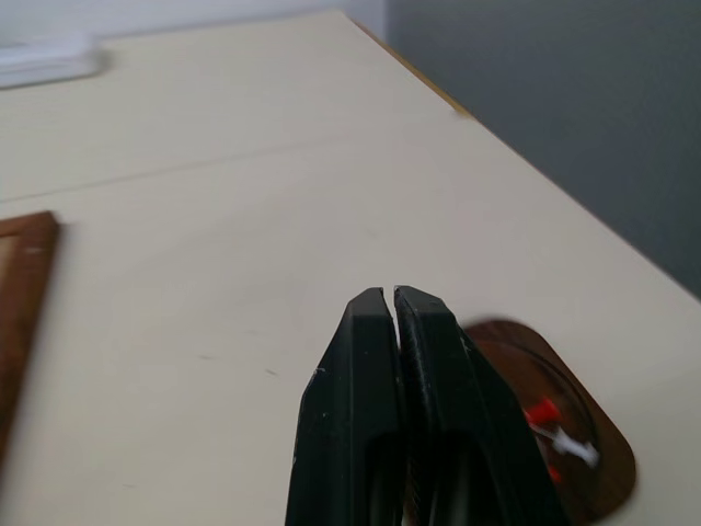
### which one closer to camera, the surface at <538, 375> or the surface at <446, 401>?
The surface at <446, 401>

### Tell me the distance from the camera to the surface at <409, 355>. A rough figure will do. Spell it out.
Three inches

### Please tell me the depth of the surface at <349, 318> as seen from the camera. A rough figure will do. Spell it out.
Three inches

### How far from the surface at <538, 375> is the surface at <349, 318>? A rough figure will do. Spell it out.
Five inches

### Straight-line distance, the surface at <392, 380> to the surface at <600, 480>? A rough figure will do. Spell it out.
Five inches

### how far apart the surface at <446, 401> and the surface at <547, 345>
A rough figure will do. Spell it out.
Six inches

